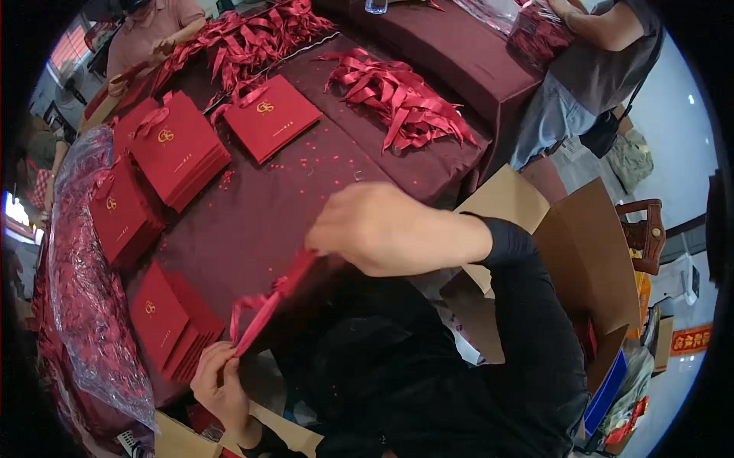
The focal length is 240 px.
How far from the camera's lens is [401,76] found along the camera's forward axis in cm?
38.9

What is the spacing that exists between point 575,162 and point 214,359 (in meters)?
2.356

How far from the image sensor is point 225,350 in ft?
0.650

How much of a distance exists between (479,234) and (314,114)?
340 mm

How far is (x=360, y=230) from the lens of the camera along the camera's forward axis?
171 millimetres

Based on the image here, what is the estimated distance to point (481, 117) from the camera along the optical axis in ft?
1.459

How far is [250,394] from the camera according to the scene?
0.831m

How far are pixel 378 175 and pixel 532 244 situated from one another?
263mm

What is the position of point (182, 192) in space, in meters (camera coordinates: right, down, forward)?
(-0.306, -0.063, 0.298)

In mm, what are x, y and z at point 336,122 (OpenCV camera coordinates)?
(-55, -199, 398)

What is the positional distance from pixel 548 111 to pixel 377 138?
0.611 metres

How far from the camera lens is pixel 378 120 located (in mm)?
407

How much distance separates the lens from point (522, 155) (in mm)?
743

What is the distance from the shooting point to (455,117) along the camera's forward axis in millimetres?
407

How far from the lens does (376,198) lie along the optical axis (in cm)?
17.9

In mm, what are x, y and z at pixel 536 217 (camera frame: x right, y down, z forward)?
(441, -32, 493)
